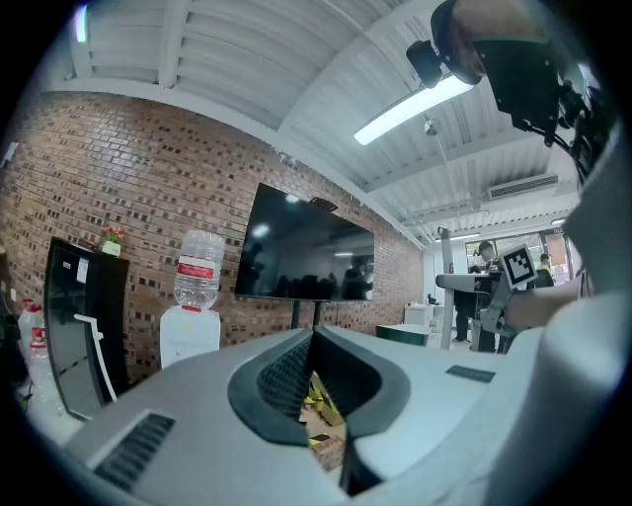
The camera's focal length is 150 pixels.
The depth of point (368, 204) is 255 centimetres.
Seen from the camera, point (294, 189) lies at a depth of 159 centimetres.
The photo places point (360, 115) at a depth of 140 centimetres.
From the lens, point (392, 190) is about 272 centimetres away.
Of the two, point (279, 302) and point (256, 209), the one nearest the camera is point (256, 209).
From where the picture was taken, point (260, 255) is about 88 centimetres away.
